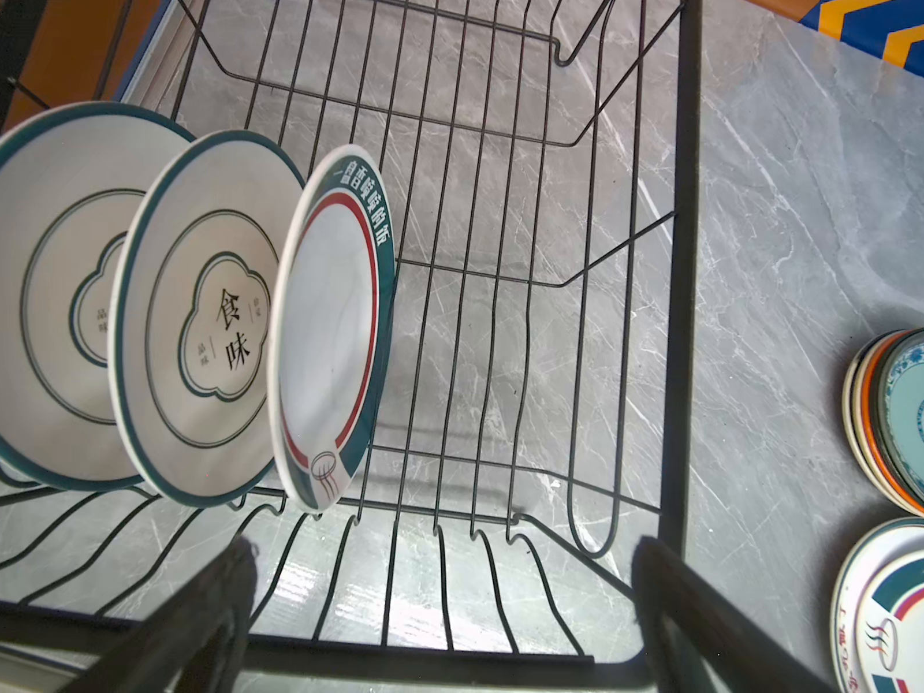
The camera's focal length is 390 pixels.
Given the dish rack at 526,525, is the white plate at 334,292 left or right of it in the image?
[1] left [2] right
[1]
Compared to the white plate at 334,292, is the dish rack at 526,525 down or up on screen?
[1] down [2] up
[1]
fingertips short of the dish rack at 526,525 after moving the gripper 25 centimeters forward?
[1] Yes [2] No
[2]
